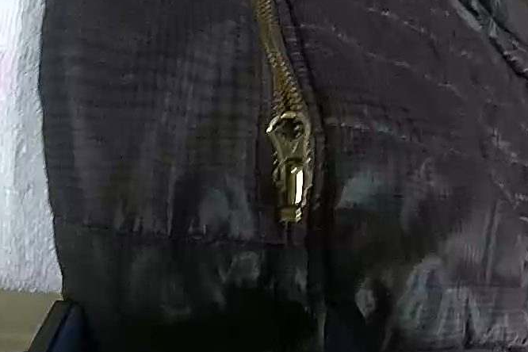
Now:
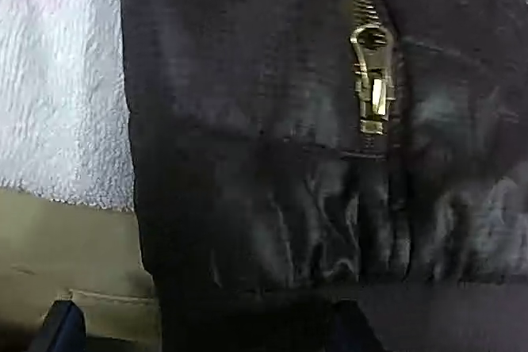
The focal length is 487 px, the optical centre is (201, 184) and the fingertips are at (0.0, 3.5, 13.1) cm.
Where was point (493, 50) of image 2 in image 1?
[429, 116]
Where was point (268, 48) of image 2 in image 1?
[184, 144]
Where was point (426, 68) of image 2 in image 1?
[348, 150]
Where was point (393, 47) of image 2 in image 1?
[313, 132]
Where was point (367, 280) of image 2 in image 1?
out of view
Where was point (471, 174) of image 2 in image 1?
[393, 254]
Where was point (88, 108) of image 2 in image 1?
[21, 207]
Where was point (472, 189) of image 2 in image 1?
[394, 270]
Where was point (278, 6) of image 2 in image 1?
[197, 99]
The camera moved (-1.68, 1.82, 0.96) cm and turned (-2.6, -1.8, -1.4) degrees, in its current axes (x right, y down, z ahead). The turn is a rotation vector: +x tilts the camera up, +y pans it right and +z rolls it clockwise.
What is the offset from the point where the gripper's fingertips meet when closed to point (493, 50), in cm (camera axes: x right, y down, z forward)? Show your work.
In image 1: (429, 116)
Lens distortion: too large to triangulate
Depth ≈ 16.0 cm
Right of the camera ≈ 11.4 cm
Down from the camera ≈ -5.2 cm
From the fingertips = (right, down, depth) - fingertips = (11.4, -5.2, 16.0) - (0.0, 3.5, 13.1) = (11.4, -8.7, 2.9) cm
If I closed now, would that point be between the fingertips? no
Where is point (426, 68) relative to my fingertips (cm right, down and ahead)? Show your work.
In image 1: (348, 150)
Lens distortion: too large to triangulate
Depth ≈ 12.8 cm
Right of the camera ≈ 6.5 cm
Down from the camera ≈ -3.4 cm
From the fingertips = (right, down, depth) - fingertips = (6.5, -3.4, 12.8) - (0.0, 3.5, 13.1) = (6.5, -6.9, -0.3) cm
If I closed now, would that point be between the fingertips? no
